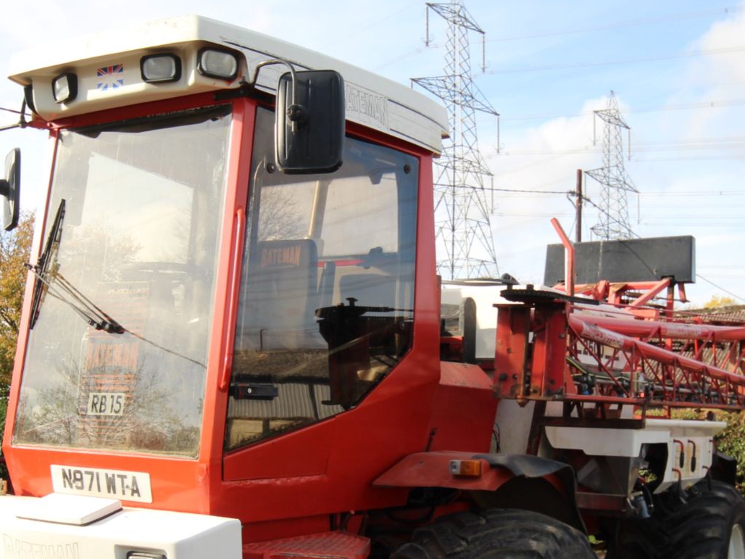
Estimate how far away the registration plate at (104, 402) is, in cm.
399.6
